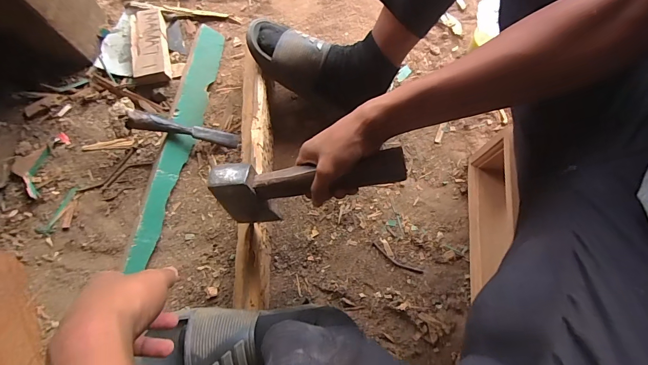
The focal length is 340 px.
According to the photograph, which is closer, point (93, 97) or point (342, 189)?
point (342, 189)

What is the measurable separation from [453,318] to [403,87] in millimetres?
410

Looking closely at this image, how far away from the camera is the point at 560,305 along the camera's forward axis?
0.185 m

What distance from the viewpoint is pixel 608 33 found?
0.884 ft

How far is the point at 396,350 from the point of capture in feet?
1.786

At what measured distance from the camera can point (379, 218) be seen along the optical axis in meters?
0.602

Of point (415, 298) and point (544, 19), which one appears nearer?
point (544, 19)

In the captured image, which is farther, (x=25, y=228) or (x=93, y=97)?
(x=93, y=97)

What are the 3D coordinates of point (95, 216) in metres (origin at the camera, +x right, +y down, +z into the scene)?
(-0.390, 0.058, 0.588)

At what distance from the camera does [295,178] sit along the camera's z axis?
0.398 metres

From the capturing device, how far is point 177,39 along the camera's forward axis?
676mm

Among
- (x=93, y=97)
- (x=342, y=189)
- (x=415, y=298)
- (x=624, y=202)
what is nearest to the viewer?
(x=624, y=202)

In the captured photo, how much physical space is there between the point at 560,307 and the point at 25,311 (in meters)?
0.698

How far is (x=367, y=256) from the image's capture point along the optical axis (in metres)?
0.585

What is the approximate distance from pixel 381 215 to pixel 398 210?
0.104 ft

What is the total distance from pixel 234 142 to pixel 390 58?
0.997 feet

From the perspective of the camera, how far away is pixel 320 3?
709mm

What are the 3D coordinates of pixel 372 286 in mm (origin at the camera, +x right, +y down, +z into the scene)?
(81, 173, 574)

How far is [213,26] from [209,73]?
0.341 ft

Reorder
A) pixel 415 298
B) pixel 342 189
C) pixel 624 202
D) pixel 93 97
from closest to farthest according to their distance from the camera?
1. pixel 624 202
2. pixel 342 189
3. pixel 415 298
4. pixel 93 97

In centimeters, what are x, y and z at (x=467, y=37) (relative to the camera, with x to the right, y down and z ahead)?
(28.9, -29.3, 69.4)

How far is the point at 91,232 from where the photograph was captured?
0.582 meters

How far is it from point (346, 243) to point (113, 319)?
0.434 m
